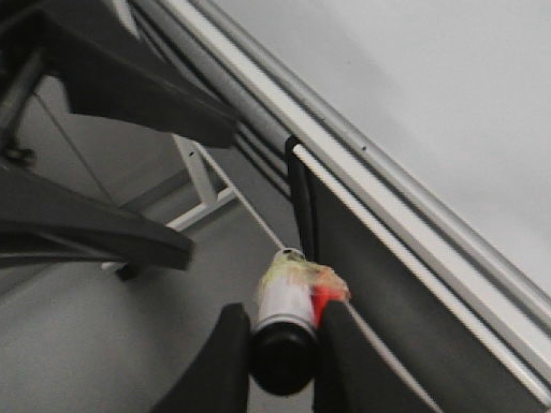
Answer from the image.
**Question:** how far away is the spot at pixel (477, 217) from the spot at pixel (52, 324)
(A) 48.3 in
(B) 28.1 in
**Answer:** A

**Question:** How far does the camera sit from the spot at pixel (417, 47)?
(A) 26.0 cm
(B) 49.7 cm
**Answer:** A

